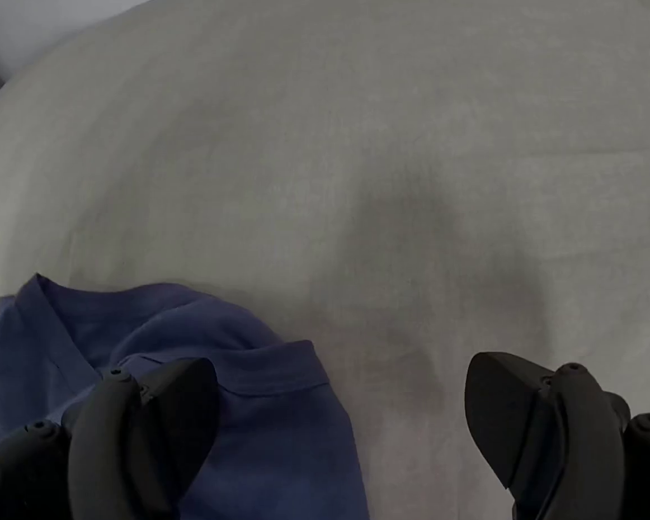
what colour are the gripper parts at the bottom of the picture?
black
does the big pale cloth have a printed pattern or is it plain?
it's plain, with just some soft shadows and faint creases on it.
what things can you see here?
a blue shirt, a pale cloth surface and black gripper parts
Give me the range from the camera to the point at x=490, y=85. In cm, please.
~16.8 cm.
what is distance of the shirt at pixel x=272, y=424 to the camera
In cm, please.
~9.1 cm.
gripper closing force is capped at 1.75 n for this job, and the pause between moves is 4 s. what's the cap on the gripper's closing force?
1.75 n
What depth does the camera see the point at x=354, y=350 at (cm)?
~12.7 cm.
